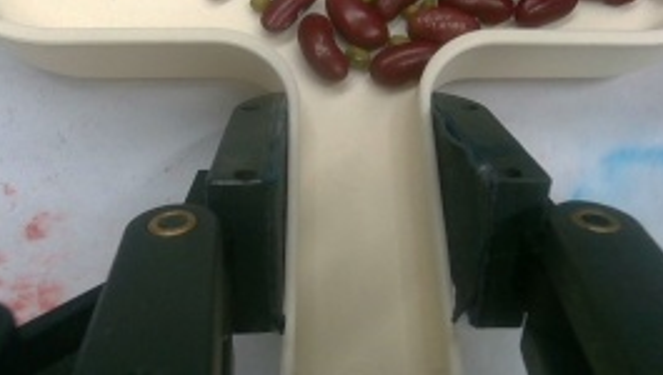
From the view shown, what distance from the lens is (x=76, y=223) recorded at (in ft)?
0.366

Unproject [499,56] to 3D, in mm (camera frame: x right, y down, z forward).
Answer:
(32, -25, 102)

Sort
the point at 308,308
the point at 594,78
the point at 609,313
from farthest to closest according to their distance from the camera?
1. the point at 594,78
2. the point at 308,308
3. the point at 609,313

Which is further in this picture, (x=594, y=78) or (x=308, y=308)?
(x=594, y=78)

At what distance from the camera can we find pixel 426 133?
0.305ft

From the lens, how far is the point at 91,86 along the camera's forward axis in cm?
12.0

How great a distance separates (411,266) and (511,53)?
4.4cm

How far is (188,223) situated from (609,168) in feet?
0.311

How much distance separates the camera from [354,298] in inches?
3.97

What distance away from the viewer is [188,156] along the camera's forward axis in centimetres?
11.6

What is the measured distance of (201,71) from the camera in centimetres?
10.7

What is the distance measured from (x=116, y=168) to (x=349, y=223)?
0.051 m

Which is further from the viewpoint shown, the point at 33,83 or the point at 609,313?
the point at 33,83

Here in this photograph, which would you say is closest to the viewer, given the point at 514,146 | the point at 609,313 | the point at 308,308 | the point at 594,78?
the point at 609,313

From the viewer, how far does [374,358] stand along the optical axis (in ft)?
0.321

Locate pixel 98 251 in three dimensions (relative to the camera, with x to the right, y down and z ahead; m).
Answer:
(-0.047, 0.013, 0.110)

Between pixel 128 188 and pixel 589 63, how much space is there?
96 millimetres

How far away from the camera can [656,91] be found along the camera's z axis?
12.4cm

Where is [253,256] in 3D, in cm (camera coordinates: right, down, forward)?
(-1.0, 0.9, 7.2)

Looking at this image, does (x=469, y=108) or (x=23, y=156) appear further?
(x=23, y=156)

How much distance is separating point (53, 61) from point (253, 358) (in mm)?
66

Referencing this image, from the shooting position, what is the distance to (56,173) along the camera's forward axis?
0.114m

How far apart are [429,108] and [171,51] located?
4.7 cm
